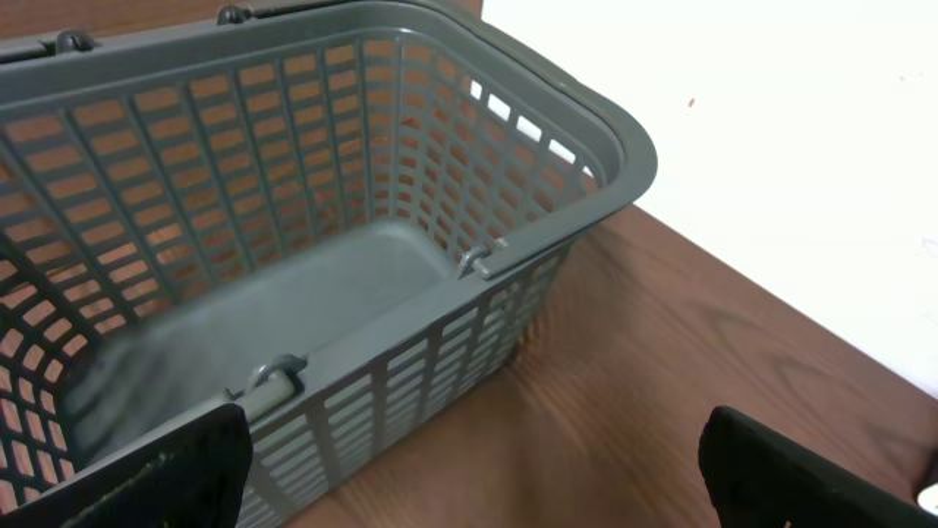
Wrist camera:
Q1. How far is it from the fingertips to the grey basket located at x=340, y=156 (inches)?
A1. 16.9 in.

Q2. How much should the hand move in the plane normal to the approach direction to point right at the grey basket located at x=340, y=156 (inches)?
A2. 5.2 in to the left, then 1.6 in down.

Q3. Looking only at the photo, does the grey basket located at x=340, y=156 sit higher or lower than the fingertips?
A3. Higher.

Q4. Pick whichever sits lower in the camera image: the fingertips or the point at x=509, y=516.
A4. The point at x=509, y=516.

